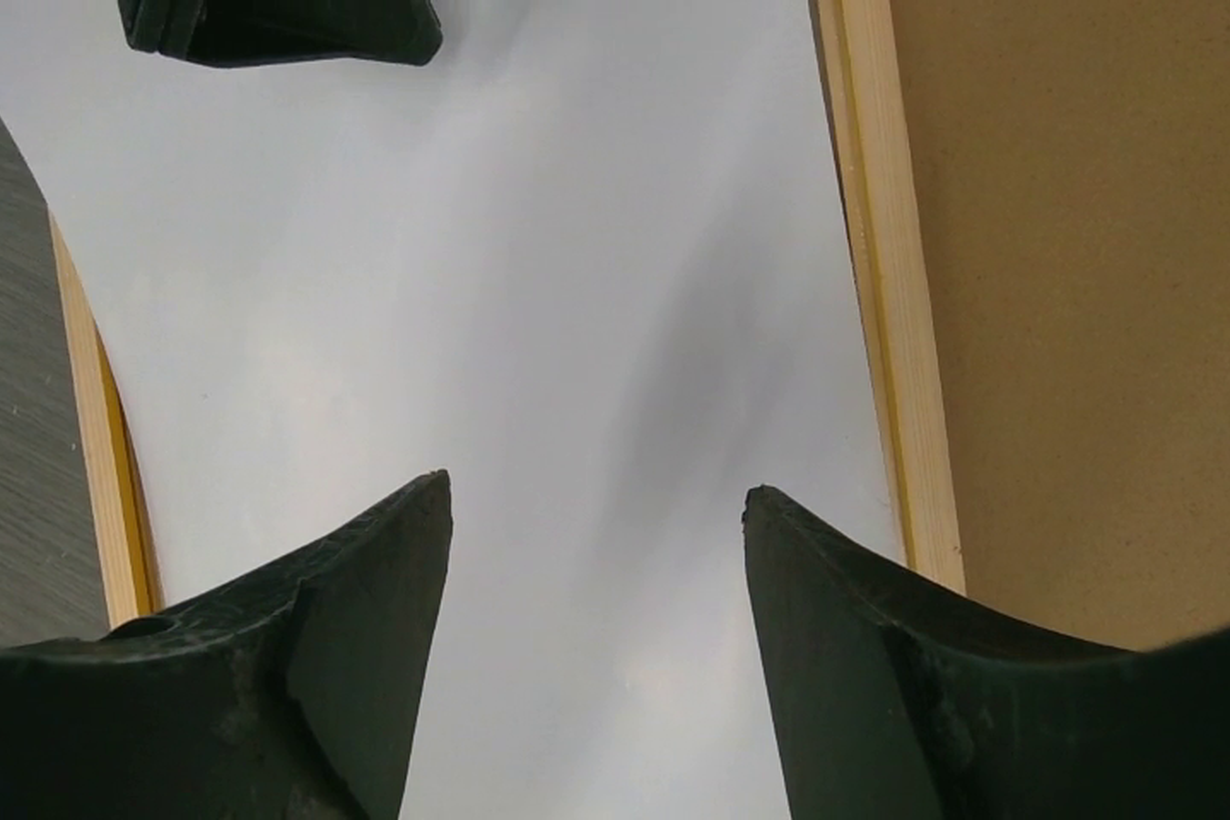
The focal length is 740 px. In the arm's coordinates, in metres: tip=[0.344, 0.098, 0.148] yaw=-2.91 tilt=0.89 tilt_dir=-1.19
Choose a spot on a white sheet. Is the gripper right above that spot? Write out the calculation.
White sheet: at (477, 265)
Spot straight below the gripper: (659, 455)
Offset right in the picture ≈ -0.071 m
Offset up in the picture ≈ 0.073 m
Picture right, in the arm's axes = (cos(yaw), sin(yaw)) = (cos(-2.91), sin(-2.91)) = (-0.973, -0.230)
Picture up, in the arm's axes = (-sin(yaw), cos(yaw)) = (0.230, -0.973)
Move = offset right × picture right + offset up × picture up = -0.071 × (-0.973, -0.230) + 0.073 × (0.230, -0.973) = (0.086, -0.055) m
Target = tip + move = (0.344, 0.098) + (0.086, -0.055) = (0.430, 0.043) m
Distance to move = √(0.086² + (-0.055)²) = 0.102 m
Lined up (within 0.02 m)? 0.102 ≥ 0.02, so no
